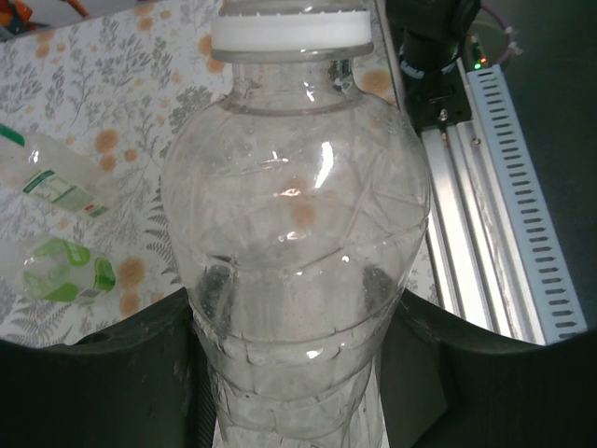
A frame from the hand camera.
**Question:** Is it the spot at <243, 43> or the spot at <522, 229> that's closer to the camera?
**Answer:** spot at <243, 43>

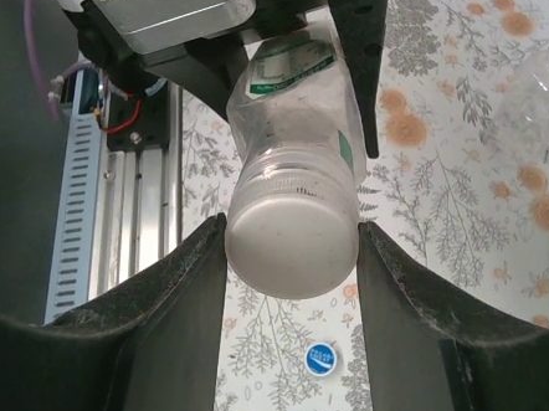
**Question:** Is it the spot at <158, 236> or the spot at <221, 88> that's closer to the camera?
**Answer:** spot at <221, 88>

